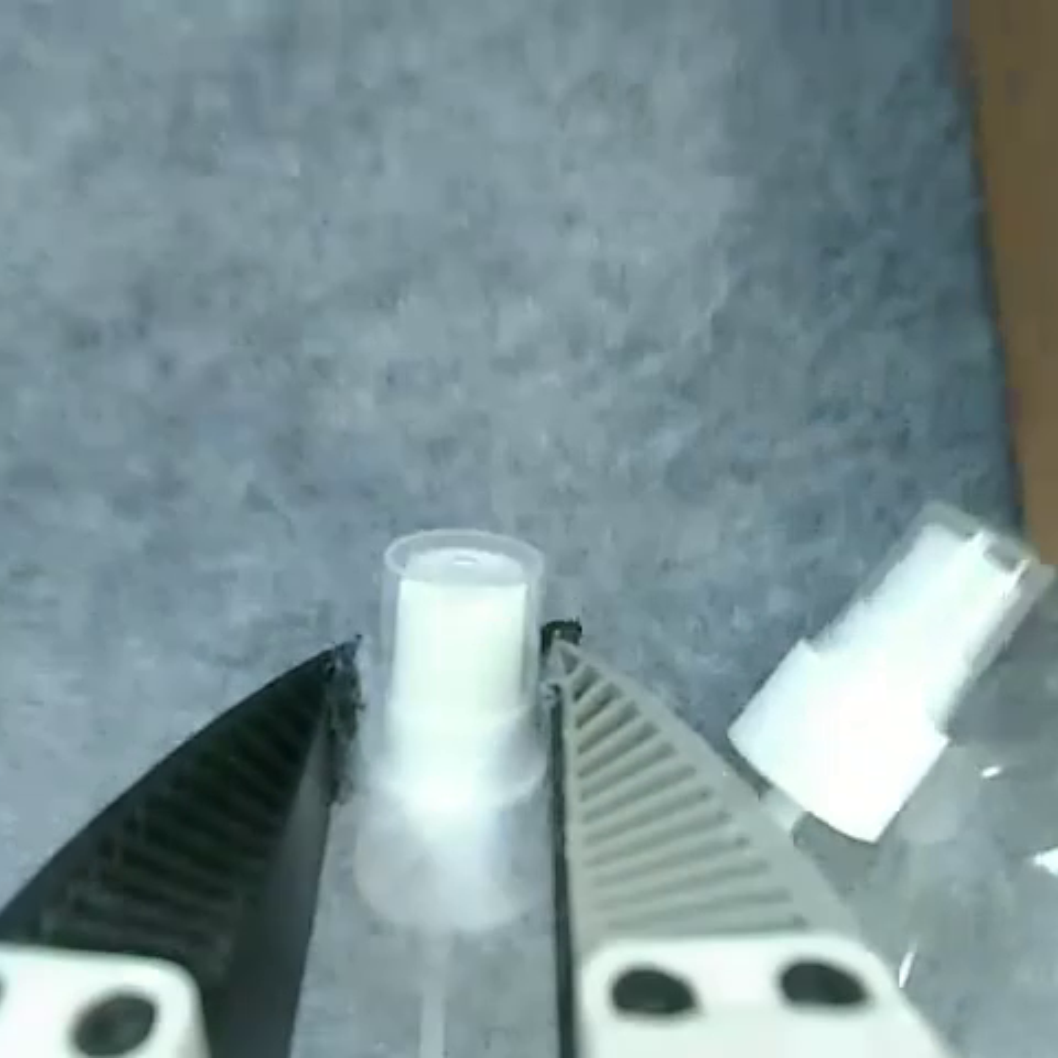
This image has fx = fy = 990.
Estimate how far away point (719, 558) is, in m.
0.139
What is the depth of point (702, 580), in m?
0.140
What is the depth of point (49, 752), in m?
0.160
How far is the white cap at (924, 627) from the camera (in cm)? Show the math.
True size ≈ 4.1 cm
Endpoints: (792, 798), (996, 536)
Size in pixels = √((996 − 792)² + (798 − 536)²) = 332 px
Depth = focal length × true size / size in pixels = 990 × 4.1 / 332 = 12.2 cm
